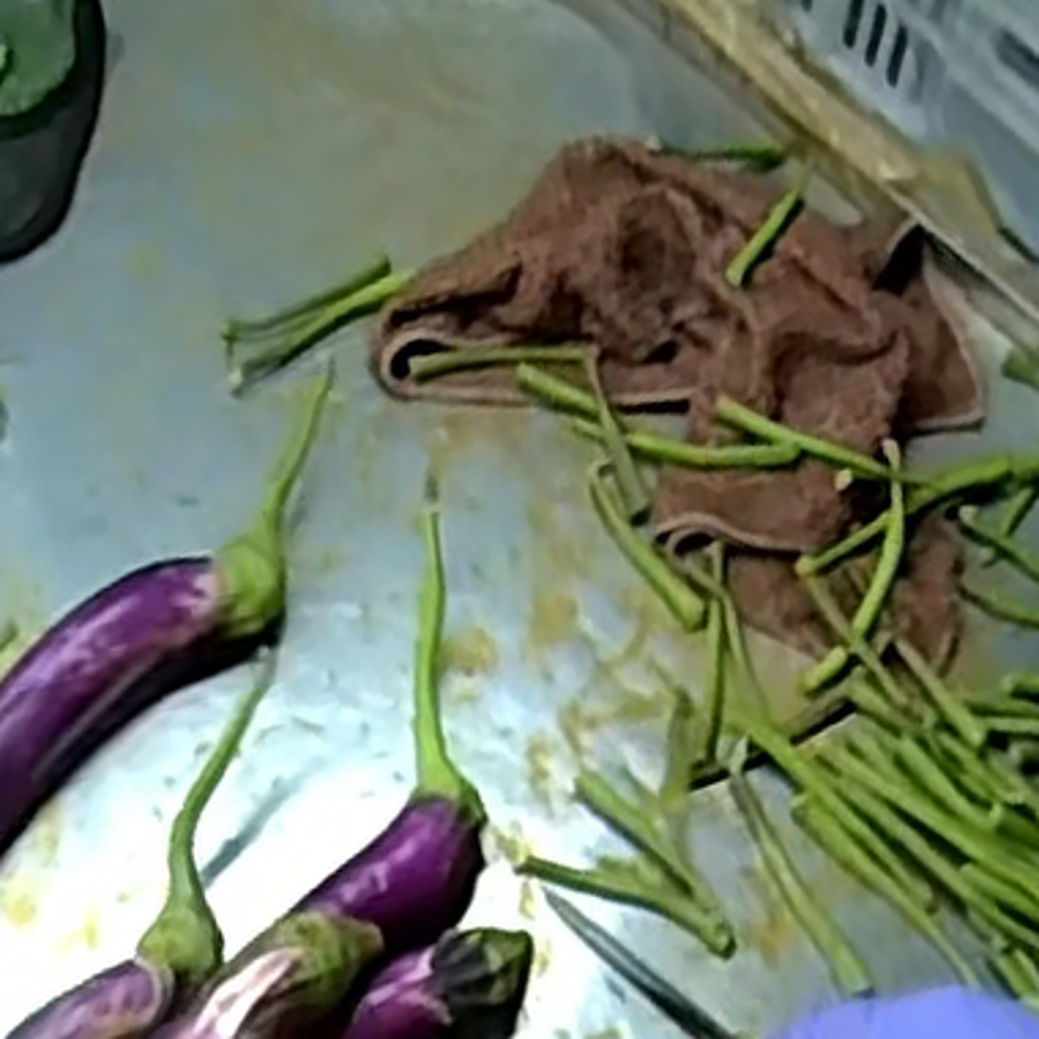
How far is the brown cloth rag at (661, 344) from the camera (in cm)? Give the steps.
Endpoints: (391, 297), (954, 660)
Physical size ≈ 26.9 cm
Size in the image = √((954 - 391)² + (660 - 297)²) = 670 px
Focal length ≈ 1830 px
Distance = focal length · physical size / size in the image = 1830 · 26.9 / 670 = 73.5 cm
